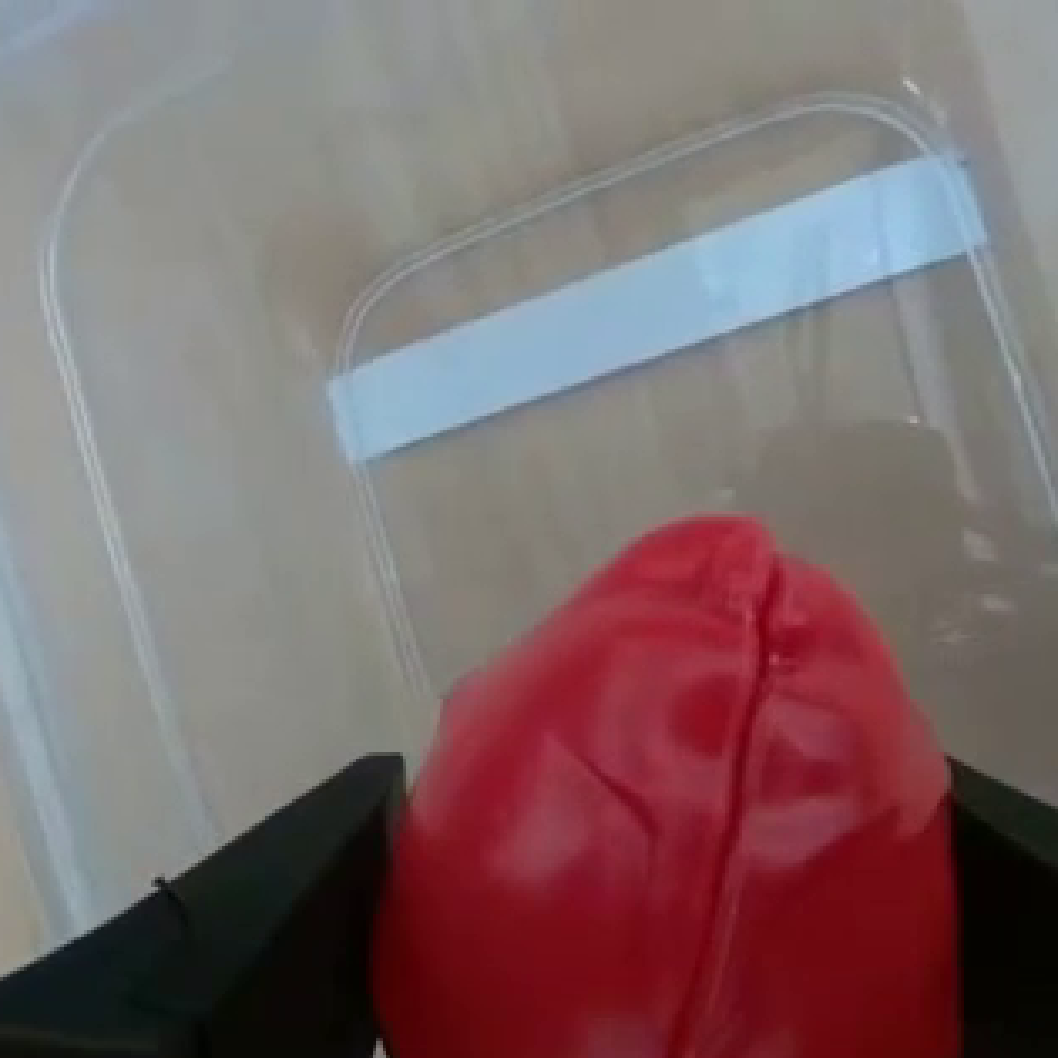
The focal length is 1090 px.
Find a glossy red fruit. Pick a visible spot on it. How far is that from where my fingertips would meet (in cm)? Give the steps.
Where the fingertips would meet: pixel (644, 795), depth ~ 10.9 cm
Glossy red fruit: pixel (663, 962), depth ~ 6.9 cm
Ahead = object depth - fingertip depth = 6.9 - 10.9 = -4.0 cm
Right of the fingertips ~ -0.3 cm
Down from the fingertips ~ 0.4 cm
Total distance = sqrt(ahead**2 + right**2 + down**2) = sqrt((-4.0)**2 + (-0.3)**2 + 0.4**2) = 4.0 cm
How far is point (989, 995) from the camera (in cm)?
8.4
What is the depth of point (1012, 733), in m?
0.125
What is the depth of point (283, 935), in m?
0.070
